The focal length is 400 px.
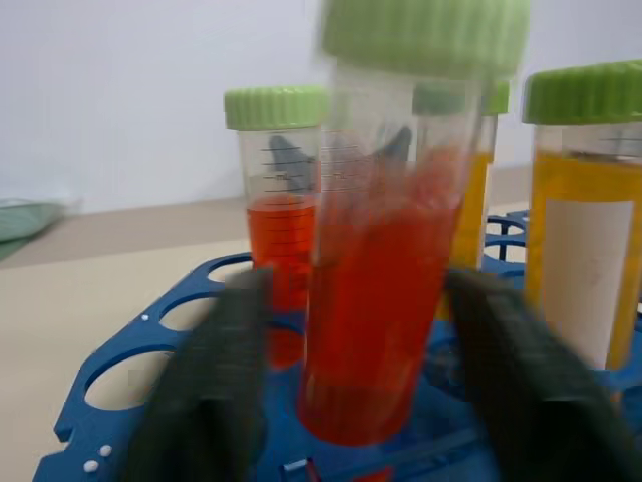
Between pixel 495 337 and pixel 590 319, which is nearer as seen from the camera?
pixel 495 337

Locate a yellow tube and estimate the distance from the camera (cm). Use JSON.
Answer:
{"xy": [581, 262], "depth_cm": 10.2}

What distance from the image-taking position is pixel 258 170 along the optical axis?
14.6 cm

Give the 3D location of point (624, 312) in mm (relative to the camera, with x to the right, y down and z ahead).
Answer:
(83, 19, 107)

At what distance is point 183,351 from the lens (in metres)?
0.07

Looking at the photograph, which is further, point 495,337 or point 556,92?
point 556,92

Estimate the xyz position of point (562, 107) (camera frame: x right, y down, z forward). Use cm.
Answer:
(5.9, -3.3, 9.6)

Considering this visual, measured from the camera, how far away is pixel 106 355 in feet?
0.41

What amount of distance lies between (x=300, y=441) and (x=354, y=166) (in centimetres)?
6.8

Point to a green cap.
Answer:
(425, 35)

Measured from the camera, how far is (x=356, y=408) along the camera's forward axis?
95mm

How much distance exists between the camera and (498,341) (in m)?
0.07

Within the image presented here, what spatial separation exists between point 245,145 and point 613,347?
131 mm

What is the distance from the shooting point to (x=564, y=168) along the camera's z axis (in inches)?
3.95

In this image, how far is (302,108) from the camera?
136 mm

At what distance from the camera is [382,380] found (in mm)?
93

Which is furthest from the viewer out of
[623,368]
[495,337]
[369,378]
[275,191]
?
[275,191]

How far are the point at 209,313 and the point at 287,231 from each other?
0.239ft

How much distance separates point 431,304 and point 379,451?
0.04 m
